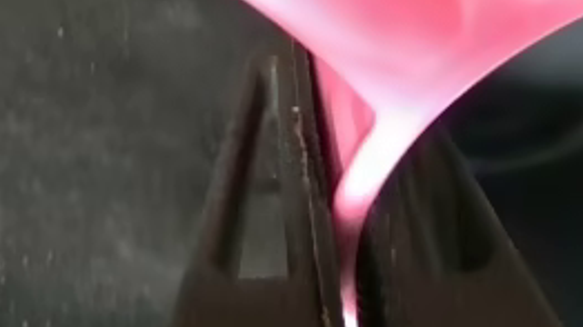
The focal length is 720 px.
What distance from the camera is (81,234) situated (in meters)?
0.175

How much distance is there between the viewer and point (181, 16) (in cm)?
14.0

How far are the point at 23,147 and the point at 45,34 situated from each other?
1.19 inches

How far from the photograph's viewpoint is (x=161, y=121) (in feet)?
0.513

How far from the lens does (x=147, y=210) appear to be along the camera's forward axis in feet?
0.568

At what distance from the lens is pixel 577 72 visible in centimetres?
12.0

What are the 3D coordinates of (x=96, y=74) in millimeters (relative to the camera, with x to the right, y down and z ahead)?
(-40, -18, 146)

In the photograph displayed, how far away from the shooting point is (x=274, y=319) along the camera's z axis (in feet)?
0.214

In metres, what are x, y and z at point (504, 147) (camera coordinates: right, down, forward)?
(0.038, -0.003, 0.130)

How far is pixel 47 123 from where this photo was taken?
153mm

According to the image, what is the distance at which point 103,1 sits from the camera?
135 mm

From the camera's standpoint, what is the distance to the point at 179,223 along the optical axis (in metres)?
0.177

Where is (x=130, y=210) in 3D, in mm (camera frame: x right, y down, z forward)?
(-38, 11, 172)

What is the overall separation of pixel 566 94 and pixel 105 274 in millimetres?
119

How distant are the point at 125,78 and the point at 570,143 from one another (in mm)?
86
